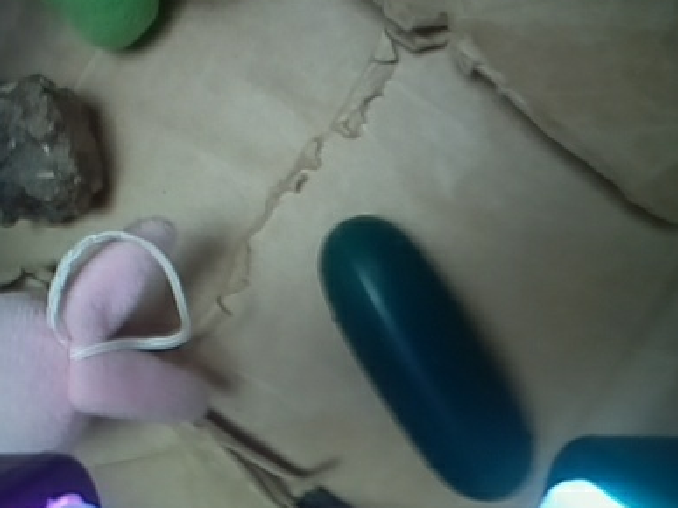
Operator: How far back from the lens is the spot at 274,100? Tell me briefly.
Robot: Around 0.144 m.
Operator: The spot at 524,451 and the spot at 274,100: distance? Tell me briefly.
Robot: ~0.101 m
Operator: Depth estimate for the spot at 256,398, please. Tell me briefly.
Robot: Maybe 0.144 m.
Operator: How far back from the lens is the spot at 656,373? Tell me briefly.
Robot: Depth: 0.140 m.
